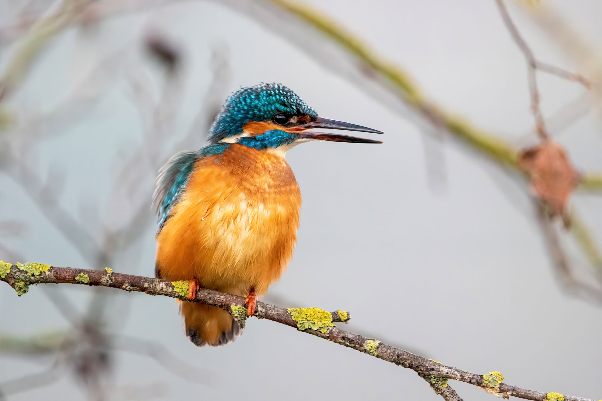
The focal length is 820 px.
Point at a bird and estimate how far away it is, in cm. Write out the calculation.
Position in the image: (236, 204)
Edge pixels: (185, 332), (284, 87)
Size in the image = √((284 − 185)² + (332 − 87)²) = 264 px
Real size ≈ 12.0 cm
Distance from the camera = focal length × real size ÷ size in the image = 820 × 12.0 ÷ 264 = 37.3 cm
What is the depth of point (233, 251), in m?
0.359
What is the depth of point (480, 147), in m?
0.443
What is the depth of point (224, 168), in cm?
36.8
